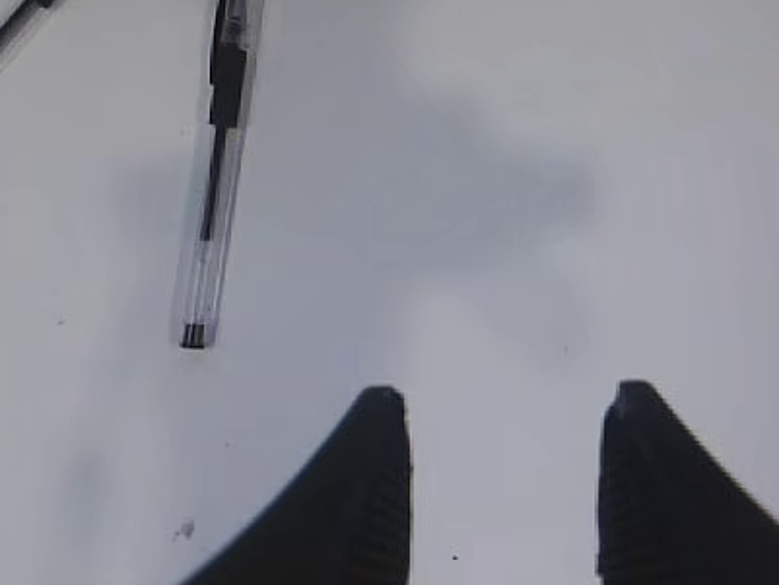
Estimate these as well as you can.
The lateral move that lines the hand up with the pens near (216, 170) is 4 inches to the left.
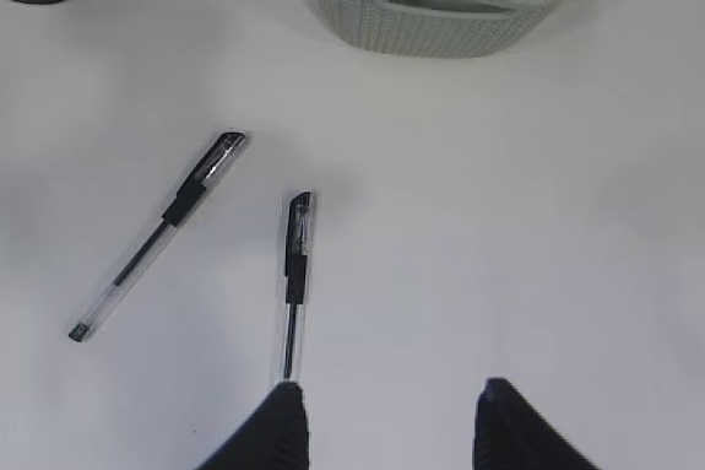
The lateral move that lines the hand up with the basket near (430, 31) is 1 inch to the right.
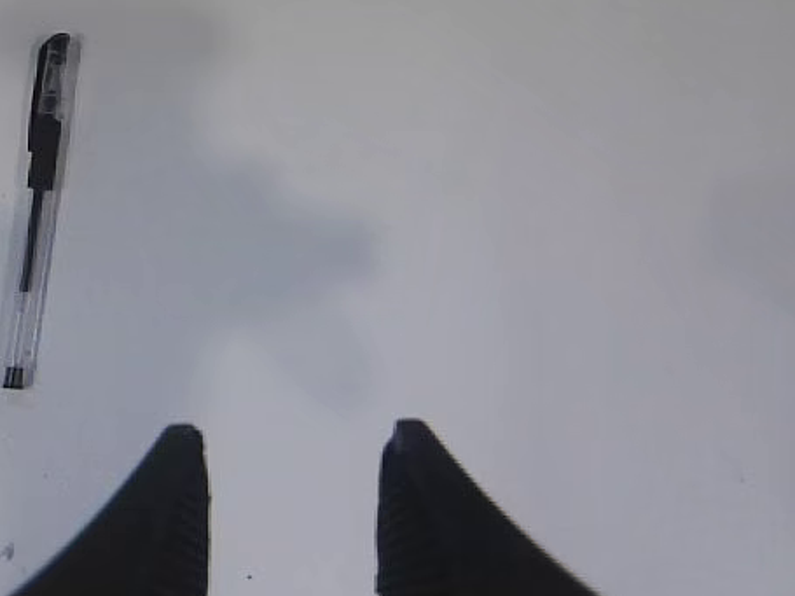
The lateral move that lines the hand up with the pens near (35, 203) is 4 inches to the left.
